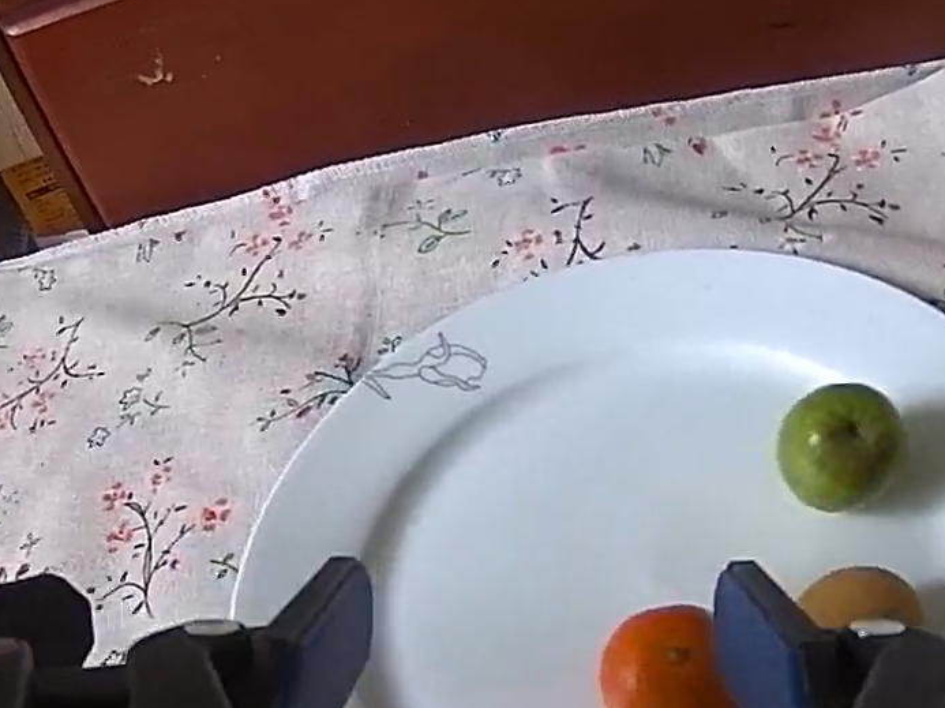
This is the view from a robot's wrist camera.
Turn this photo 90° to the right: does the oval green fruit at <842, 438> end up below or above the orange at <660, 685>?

Below.

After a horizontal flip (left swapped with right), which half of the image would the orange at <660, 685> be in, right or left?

Left.

